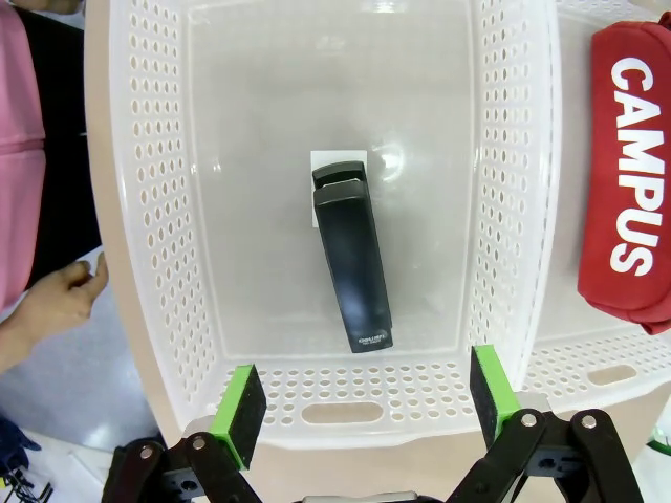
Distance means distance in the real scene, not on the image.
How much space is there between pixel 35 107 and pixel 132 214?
0.254 metres

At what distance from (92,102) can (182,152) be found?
89mm

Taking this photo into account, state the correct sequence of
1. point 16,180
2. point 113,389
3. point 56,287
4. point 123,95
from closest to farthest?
point 123,95 → point 16,180 → point 56,287 → point 113,389

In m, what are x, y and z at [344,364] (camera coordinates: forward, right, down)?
(0.278, 0.005, 0.080)

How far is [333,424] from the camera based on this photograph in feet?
0.745

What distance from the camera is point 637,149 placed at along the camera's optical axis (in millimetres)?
187

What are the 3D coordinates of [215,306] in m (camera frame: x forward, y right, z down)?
(0.265, -0.089, 0.035)

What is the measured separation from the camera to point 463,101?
0.724 feet

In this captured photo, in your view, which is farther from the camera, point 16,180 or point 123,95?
point 16,180

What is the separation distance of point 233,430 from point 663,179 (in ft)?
0.884

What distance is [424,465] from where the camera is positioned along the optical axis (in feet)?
1.100

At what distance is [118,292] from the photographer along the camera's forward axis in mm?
265

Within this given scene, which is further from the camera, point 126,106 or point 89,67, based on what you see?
point 89,67

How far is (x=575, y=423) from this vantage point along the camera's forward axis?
82mm

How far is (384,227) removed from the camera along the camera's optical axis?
0.819 ft

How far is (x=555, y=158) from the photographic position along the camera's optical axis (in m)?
0.162

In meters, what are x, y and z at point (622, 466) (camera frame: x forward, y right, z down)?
(0.062, 0.068, 0.050)

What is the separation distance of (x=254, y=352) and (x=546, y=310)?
23.5 centimetres

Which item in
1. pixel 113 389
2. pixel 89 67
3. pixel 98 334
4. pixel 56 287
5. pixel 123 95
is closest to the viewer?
pixel 123 95

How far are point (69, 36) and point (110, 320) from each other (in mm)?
1247

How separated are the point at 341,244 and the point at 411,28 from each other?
142 mm

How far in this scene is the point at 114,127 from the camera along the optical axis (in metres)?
0.154

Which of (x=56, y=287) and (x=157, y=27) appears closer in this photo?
(x=157, y=27)
